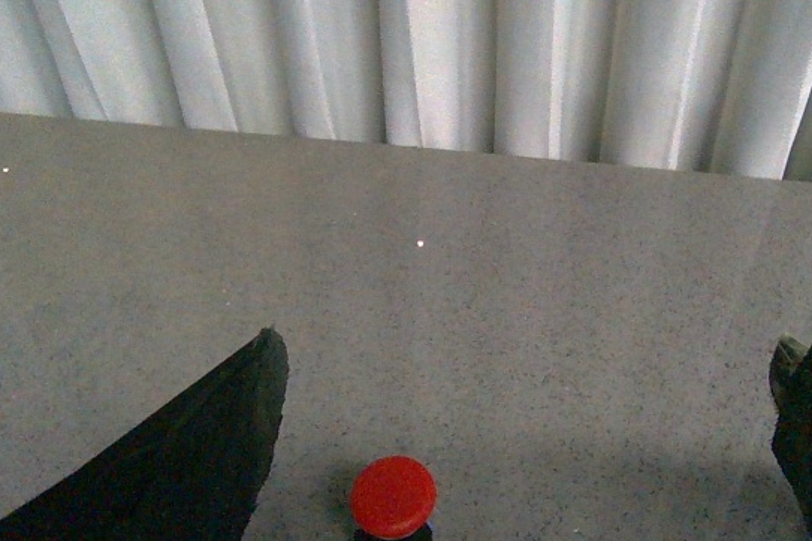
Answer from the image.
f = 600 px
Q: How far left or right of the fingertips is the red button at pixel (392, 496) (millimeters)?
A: left 43 mm
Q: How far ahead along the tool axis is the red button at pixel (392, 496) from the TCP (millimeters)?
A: 92 mm
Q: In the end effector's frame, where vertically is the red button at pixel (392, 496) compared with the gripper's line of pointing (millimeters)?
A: down 167 mm
